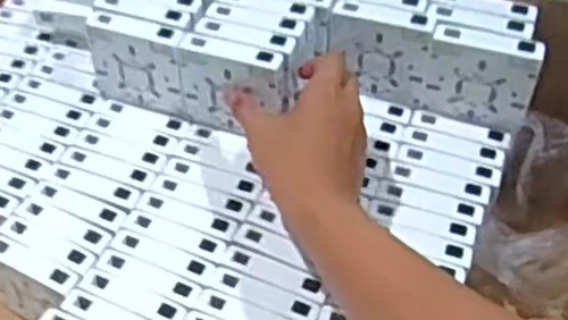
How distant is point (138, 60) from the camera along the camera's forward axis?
0.668m

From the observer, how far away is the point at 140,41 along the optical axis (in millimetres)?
654

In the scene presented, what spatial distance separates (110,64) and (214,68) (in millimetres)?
101

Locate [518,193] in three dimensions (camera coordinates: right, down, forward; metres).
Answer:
(0.200, 0.029, 0.706)

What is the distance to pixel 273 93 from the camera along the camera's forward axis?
644 millimetres

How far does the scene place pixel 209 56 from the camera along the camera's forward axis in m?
0.637

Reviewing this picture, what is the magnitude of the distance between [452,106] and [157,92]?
0.839 feet

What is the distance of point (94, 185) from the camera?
652 millimetres

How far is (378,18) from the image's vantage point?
0.666 m

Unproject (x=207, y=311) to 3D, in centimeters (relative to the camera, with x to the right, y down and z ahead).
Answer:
(-5.7, 11.1, 58.5)

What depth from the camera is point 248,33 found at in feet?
2.129

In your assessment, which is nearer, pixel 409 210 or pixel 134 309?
pixel 134 309

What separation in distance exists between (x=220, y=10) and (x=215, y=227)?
0.183 meters

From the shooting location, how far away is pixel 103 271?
1.971 ft

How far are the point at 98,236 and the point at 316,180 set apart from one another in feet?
0.632

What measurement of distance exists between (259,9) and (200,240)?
20.0 centimetres

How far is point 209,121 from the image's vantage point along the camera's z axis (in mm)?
694

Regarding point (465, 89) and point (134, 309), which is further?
point (465, 89)

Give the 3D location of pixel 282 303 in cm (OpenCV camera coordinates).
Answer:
(-0.2, 10.6, 59.1)
